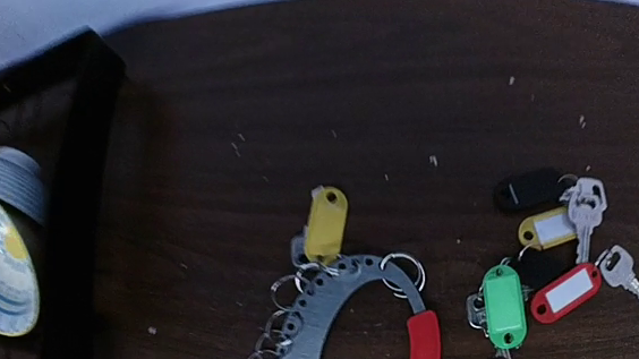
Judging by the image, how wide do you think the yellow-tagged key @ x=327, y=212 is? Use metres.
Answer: Roughly 0.021 m.
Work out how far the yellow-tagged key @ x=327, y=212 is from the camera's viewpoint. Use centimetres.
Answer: Roughly 23.4 cm.
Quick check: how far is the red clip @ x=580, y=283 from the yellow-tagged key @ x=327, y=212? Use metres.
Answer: Roughly 0.161 m.
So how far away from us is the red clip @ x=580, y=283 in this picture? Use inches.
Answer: Roughly 7.7 in.
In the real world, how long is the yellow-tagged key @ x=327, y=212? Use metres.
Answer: Roughly 0.046 m.
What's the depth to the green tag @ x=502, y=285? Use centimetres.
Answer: Roughly 20.2 cm.
